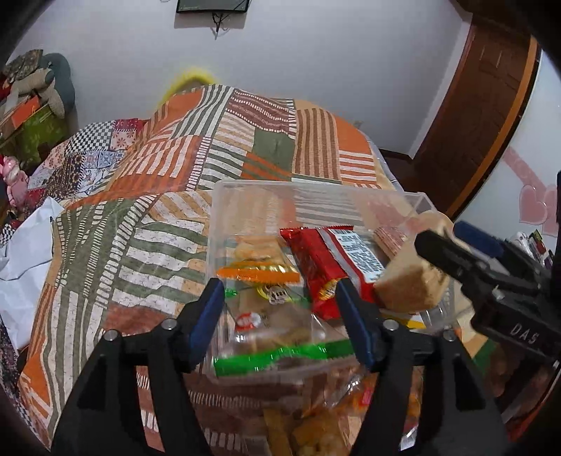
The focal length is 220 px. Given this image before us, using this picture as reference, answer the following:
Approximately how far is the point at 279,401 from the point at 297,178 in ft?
1.418

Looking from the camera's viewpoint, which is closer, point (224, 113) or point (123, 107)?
point (224, 113)

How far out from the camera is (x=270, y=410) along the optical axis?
0.124 meters

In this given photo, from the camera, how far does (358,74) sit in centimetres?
121.3

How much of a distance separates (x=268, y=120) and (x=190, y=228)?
16.19 inches

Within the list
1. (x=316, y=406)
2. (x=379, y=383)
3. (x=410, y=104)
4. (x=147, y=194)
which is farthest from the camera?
(x=410, y=104)

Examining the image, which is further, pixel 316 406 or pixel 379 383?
pixel 316 406

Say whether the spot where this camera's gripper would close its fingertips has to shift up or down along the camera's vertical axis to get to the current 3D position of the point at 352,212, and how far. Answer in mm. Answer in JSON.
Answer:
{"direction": "up", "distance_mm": 52}

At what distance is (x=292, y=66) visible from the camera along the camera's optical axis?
111.0 centimetres

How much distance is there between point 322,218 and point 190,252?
145 millimetres

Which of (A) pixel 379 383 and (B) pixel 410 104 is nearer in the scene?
(A) pixel 379 383

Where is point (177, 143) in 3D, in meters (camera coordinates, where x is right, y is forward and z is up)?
(-0.203, 0.368, 0.165)

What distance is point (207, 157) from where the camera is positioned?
14.57 inches

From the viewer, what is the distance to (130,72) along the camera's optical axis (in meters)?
0.796

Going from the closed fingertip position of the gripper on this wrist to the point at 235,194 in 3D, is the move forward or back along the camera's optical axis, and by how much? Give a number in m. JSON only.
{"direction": "forward", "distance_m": 0.057}

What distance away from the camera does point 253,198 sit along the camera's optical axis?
19.6 centimetres

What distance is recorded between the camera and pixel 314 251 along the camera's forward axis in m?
0.192

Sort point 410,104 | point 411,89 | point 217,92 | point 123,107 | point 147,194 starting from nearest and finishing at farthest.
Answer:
point 147,194 → point 217,92 → point 123,107 → point 411,89 → point 410,104

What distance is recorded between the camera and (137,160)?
1.137 feet

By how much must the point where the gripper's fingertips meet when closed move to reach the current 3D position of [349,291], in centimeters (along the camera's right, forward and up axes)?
(3.4, -3.2, 0.3)

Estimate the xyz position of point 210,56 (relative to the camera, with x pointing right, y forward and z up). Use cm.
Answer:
(-41.4, 92.8, 100.6)

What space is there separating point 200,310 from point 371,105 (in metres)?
1.882

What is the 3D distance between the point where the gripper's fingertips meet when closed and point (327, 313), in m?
0.048

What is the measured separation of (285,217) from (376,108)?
1783 mm

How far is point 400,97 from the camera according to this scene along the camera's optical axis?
1406mm

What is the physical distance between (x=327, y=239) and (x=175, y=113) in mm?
530

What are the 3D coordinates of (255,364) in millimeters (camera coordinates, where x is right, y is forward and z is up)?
(-13, 95, -72)
